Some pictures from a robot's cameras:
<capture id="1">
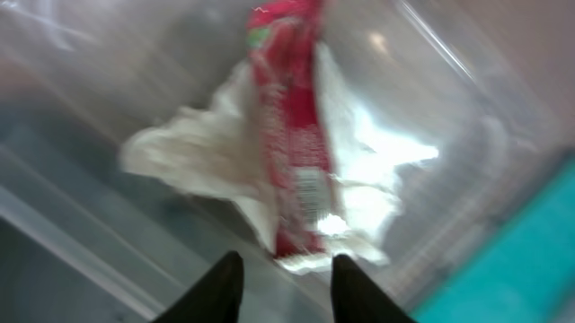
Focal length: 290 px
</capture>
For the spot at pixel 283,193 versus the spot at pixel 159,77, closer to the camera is the spot at pixel 283,193.
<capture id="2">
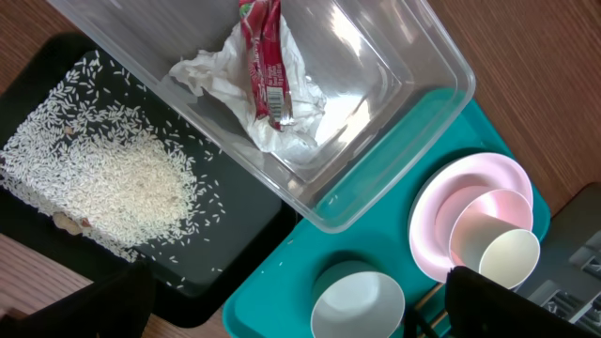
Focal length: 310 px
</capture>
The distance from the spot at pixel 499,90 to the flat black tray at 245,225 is thirty-five centimetres.
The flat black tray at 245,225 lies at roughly thirty-six centimetres from the camera.
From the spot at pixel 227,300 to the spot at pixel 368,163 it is twenty-three centimetres.
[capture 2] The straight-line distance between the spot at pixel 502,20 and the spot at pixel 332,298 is forty centimetres.
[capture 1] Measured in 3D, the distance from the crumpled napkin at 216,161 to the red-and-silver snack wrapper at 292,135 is four centimetres.
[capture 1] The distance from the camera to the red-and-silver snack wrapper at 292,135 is fourteen centimetres.
